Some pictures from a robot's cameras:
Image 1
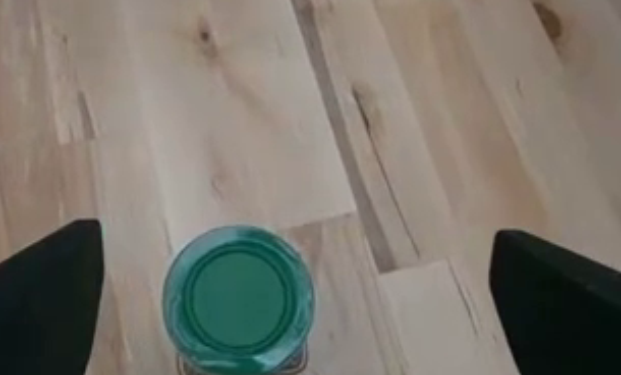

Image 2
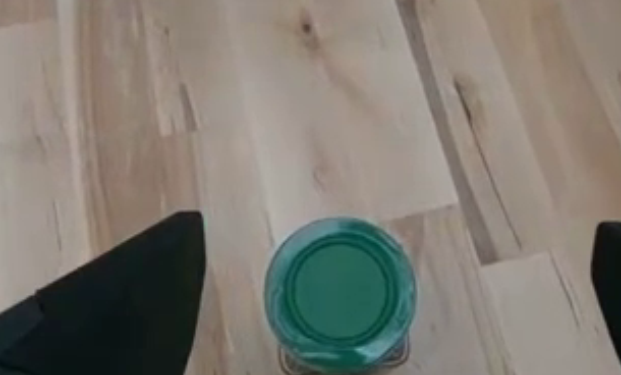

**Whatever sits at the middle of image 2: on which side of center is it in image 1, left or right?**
left

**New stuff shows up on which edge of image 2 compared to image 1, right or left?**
left

